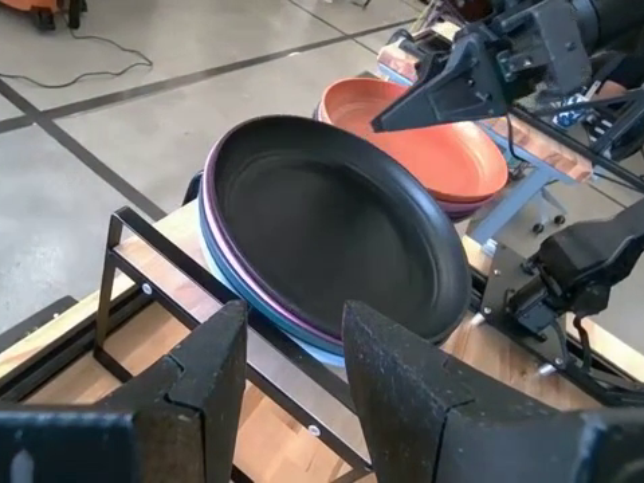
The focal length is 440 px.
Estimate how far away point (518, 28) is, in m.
0.273
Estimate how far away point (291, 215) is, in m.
0.303
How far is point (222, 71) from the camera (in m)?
2.990
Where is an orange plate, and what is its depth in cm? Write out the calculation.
Location: (448, 153)
Endpoints: (338, 81), (498, 190)
Size in the image = √((498 - 338)² + (190 - 81)²) = 194 px
True size ≈ 20.0 cm
Distance from the camera = focal length × true size / size in the image = 440 × 20.0 / 194 = 45.4 cm
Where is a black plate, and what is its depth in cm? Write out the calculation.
Location: (337, 228)
Endpoints: (224, 138), (453, 329)
Size in the image = √((453 - 224)² + (329 - 138)²) = 298 px
True size ≈ 19.1 cm
Distance from the camera = focal length × true size / size in the image = 440 × 19.1 / 298 = 28.2 cm
